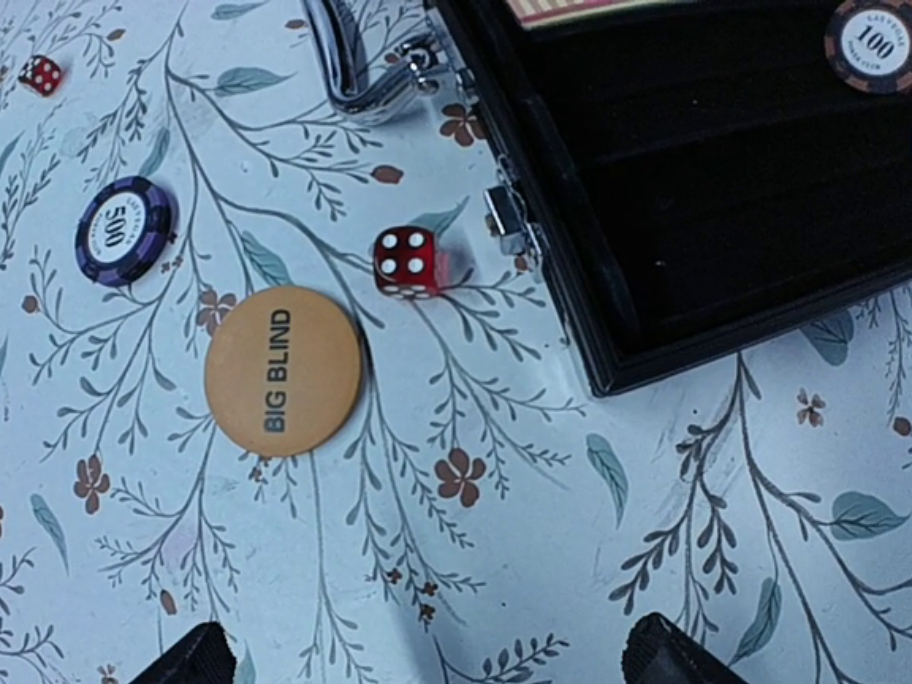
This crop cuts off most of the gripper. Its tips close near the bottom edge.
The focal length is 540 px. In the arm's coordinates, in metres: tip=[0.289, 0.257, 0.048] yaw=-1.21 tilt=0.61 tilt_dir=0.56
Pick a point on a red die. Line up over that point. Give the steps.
Red die: at (404, 252)
Spot straight below the gripper: (451, 599)
Offset right in the picture: about -0.008 m
Offset up in the picture: about 0.089 m
Picture right, in the arm's axes = (cos(yaw), sin(yaw)) = (cos(-1.21), sin(-1.21)) = (0.353, -0.936)
Picture up, in the arm's axes = (-sin(yaw), cos(yaw)) = (0.936, 0.353)
Move = offset right * picture right + offset up * picture up = -0.008 * (0.353, -0.936) + 0.089 * (0.936, 0.353) = (0.080, 0.039) m
New position = tip + move = (0.289, 0.257) + (0.080, 0.039) = (0.369, 0.296) m
Distance to move = sqrt(0.080^2 + 0.039^2) = 0.089 m
Lined up to begin with (within 0.02 m)? 0.089 >= 0.02, so no
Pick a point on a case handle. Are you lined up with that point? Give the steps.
Case handle: at (376, 103)
Spot straight below the gripper: (451, 599)
Offset right in the picture: about -0.016 m
Offset up in the picture: about 0.137 m
Picture right, in the arm's axes = (cos(yaw), sin(yaw)) = (cos(-1.21), sin(-1.21)) = (0.353, -0.936)
Picture up, in the arm's axes = (-sin(yaw), cos(yaw)) = (0.936, 0.353)
Move = offset right * picture right + offset up * picture up = -0.016 * (0.353, -0.936) + 0.137 * (0.936, 0.353) = (0.123, 0.063) m
New position = tip + move = (0.289, 0.257) + (0.123, 0.063) = (0.412, 0.320) m
Distance to move = sqrt(0.123^2 + 0.063^2) = 0.138 m
Lined up (within 0.02 m)? 0.138 >= 0.02, so no
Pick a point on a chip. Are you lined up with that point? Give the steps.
Chip: at (125, 228)
Spot straight below the gripper: (451, 599)
Offset right in the picture: about -0.106 m
Offset up in the picture: about 0.114 m
Picture right, in the arm's axes = (cos(yaw), sin(yaw)) = (cos(-1.21), sin(-1.21)) = (0.353, -0.936)
Picture up, in the arm's axes = (-sin(yaw), cos(yaw)) = (0.936, 0.353)
Move = offset right * picture right + offset up * picture up = -0.106 * (0.353, -0.936) + 0.114 * (0.936, 0.353) = (0.069, 0.139) m
New position = tip + move = (0.289, 0.257) + (0.069, 0.139) = (0.358, 0.396) m
Distance to move = sqrt(0.069^2 + 0.139^2) = 0.155 m
Lined up (within 0.02 m)? 0.155 >= 0.02, so no
